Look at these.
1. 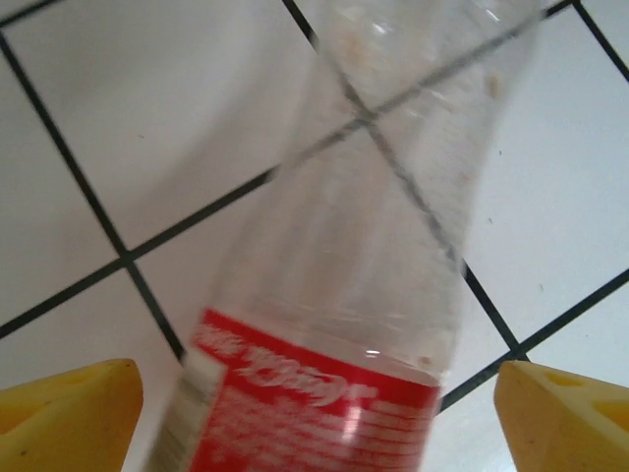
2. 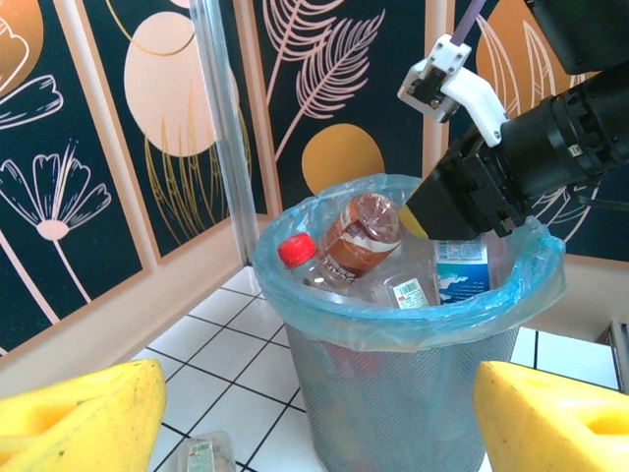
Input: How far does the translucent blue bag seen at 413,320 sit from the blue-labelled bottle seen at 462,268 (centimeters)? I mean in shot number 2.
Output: 7.8cm
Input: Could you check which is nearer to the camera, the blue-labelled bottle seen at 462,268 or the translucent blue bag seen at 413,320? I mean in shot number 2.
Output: the translucent blue bag
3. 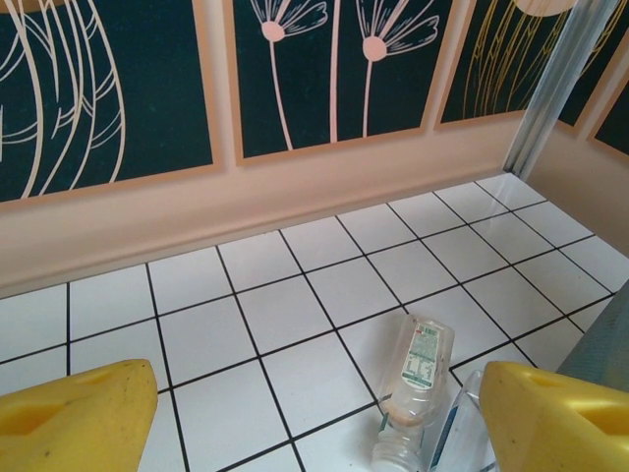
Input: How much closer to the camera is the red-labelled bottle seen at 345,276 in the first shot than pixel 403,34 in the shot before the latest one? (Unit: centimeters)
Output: 46.1cm
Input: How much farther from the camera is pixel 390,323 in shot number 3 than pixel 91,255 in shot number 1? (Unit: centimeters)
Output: 36.1cm
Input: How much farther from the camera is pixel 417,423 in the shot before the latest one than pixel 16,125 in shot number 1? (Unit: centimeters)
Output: 19.3cm
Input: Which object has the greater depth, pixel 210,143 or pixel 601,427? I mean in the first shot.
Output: pixel 210,143
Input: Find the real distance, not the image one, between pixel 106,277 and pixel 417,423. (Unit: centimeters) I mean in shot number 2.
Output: 54.4cm
